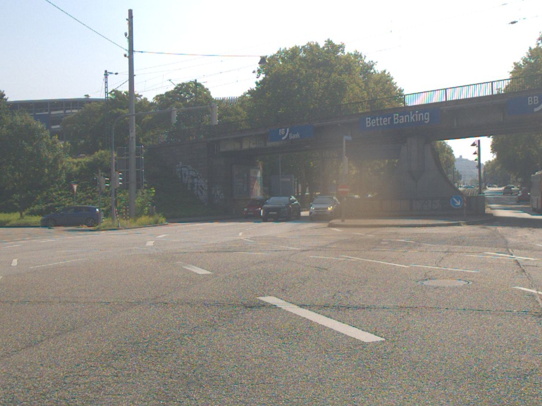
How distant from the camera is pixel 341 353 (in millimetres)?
6531

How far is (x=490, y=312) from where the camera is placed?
8355 mm

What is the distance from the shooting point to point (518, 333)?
23.5 feet

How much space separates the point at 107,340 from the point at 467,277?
618 centimetres

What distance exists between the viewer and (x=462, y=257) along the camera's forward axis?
51.3 ft

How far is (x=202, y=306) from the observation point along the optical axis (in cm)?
919

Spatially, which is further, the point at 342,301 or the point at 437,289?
the point at 437,289

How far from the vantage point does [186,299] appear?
9.60 metres

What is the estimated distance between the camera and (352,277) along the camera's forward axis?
1153 centimetres

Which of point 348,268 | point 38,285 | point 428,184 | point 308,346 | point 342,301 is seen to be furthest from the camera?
point 428,184

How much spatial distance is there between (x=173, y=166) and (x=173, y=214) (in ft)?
32.2

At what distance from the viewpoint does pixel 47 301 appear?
33.0 ft

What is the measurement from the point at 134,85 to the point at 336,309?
131 ft

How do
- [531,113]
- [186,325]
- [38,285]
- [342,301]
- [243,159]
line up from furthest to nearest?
[243,159] → [531,113] → [38,285] → [342,301] → [186,325]

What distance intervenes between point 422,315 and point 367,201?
3652 centimetres

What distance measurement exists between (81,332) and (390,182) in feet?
133

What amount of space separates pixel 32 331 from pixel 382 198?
1596 inches

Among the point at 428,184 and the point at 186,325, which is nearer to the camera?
the point at 186,325

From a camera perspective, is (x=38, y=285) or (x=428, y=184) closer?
(x=38, y=285)

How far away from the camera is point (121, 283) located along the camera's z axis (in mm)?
11646

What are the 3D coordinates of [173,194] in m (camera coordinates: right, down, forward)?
(-8.54, -0.67, 64.57)

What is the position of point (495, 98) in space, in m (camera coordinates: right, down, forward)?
(12.94, -5.73, 42.26)

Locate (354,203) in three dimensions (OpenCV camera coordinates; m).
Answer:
(5.08, 0.01, 45.22)
